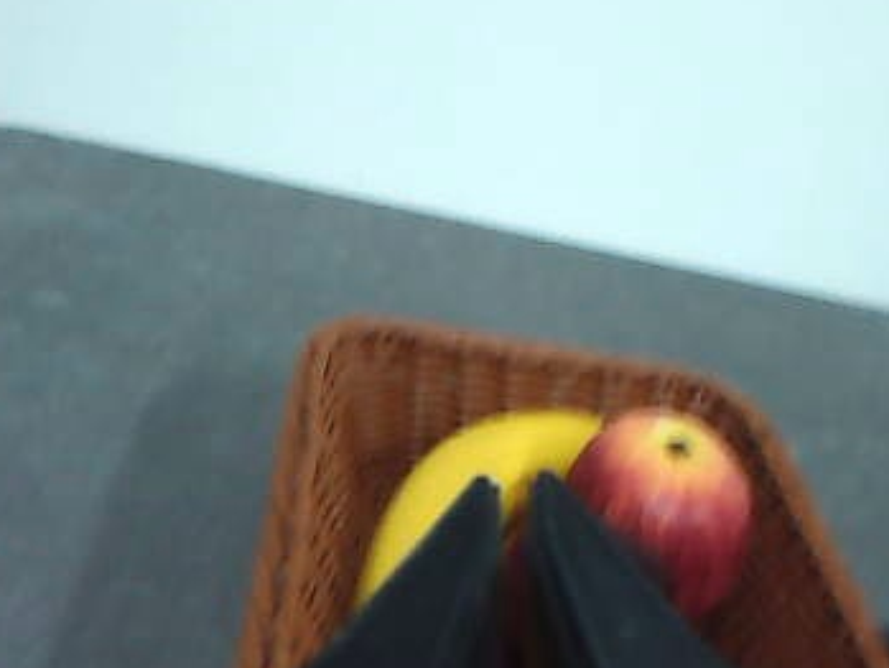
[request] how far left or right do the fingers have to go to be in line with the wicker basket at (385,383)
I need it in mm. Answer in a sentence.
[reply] The left/right displacement of the wicker basket at (385,383) relative to the tool tip is 55 millimetres to the left.
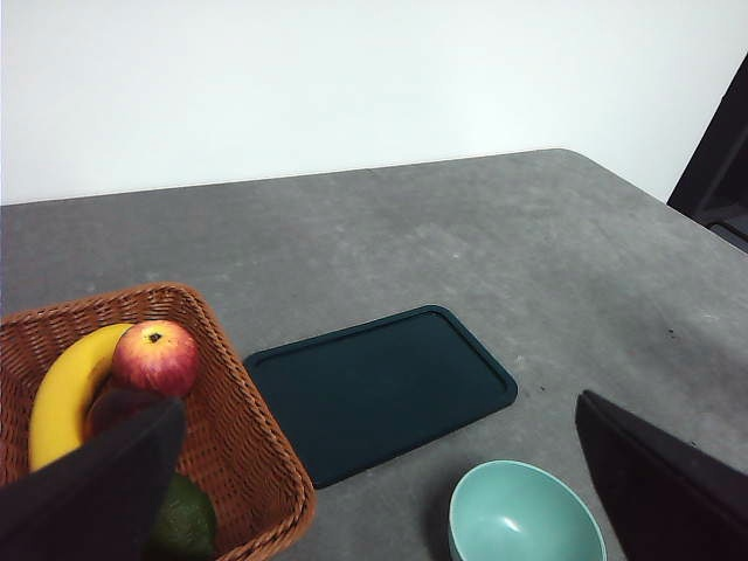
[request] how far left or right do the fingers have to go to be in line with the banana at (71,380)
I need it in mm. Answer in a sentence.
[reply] The left/right displacement of the banana at (71,380) relative to the tool tip is 255 millimetres to the left.
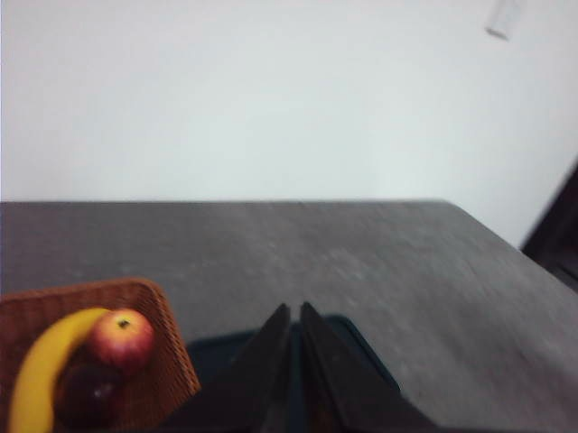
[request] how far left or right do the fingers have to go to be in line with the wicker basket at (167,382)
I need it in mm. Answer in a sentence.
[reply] The left/right displacement of the wicker basket at (167,382) relative to the tool tip is 140 millimetres to the left.
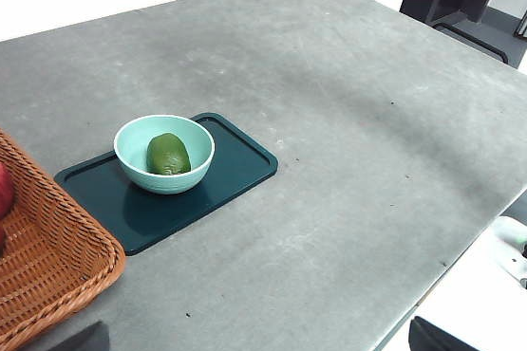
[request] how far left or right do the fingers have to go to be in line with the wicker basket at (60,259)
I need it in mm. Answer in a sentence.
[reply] The left/right displacement of the wicker basket at (60,259) relative to the tool tip is 215 millimetres to the left.
